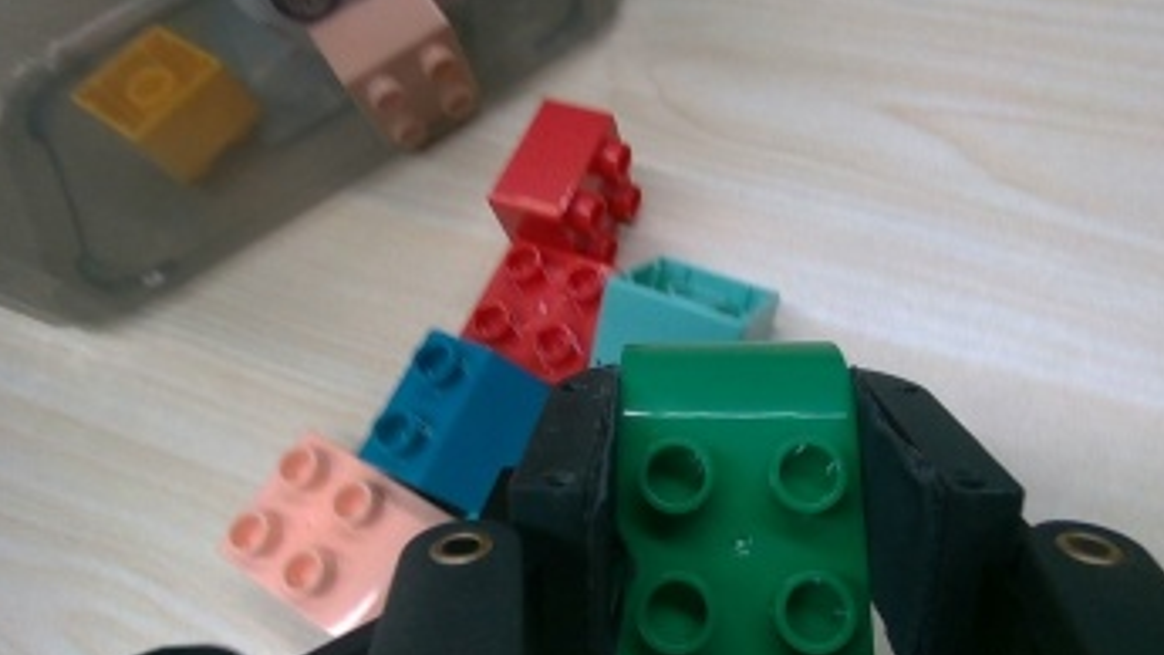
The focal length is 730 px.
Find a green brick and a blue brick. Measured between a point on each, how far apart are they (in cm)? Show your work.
Green brick: at (737, 454), depth ~ 9.3 cm
Blue brick: at (453, 423), depth ~ 15.0 cm
Difference in the image plane ~ 5.3 cm
Depth difference = 15.0 - 9.3 = 5.7 cm
Straight-line distance = sqrt(difference in the image plane**2 + depth difference**2) = sqrt(5.3**2 + 5.7**2) = 7.8 cm
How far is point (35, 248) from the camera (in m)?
0.186
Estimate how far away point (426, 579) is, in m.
0.067
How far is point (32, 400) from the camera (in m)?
0.200
